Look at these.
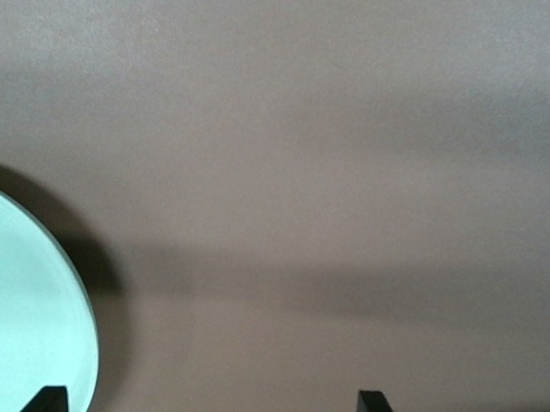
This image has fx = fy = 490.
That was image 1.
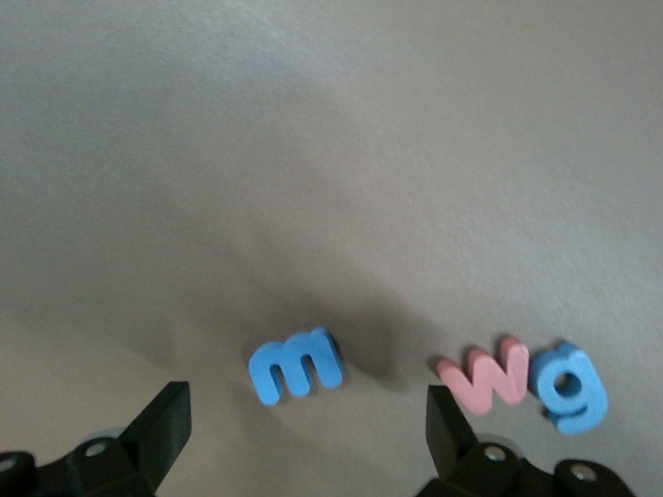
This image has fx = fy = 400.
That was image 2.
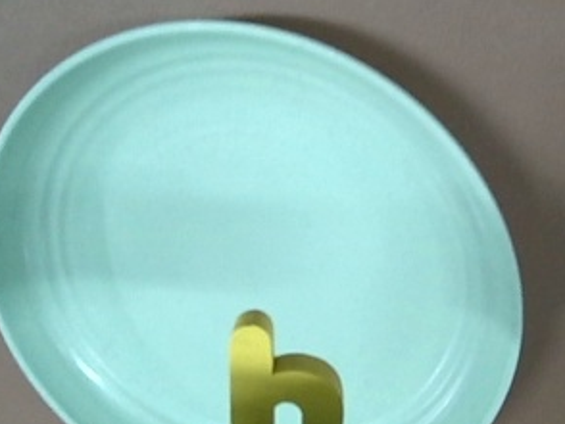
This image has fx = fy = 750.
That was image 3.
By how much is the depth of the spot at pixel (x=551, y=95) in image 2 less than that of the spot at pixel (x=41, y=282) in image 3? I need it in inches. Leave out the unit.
6.2
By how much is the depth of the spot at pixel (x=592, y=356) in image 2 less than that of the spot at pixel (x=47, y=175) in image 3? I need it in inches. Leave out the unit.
4.9
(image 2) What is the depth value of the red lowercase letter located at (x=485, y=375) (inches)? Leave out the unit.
6.2
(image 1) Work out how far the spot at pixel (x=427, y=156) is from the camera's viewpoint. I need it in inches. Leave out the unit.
10.0
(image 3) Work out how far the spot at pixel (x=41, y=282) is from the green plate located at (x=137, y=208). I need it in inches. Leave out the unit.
2.1
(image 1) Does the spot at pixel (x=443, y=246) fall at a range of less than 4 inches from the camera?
nope
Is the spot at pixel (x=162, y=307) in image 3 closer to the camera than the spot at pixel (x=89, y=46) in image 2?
nope
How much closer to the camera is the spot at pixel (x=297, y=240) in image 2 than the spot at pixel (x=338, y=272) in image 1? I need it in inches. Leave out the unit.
4.3
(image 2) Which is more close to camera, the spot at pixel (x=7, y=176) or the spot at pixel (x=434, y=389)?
spot at pixel (x=434, y=389)
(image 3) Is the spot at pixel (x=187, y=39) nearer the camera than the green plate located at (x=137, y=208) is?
yep
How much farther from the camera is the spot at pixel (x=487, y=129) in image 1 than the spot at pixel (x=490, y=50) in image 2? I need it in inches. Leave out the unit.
4.1
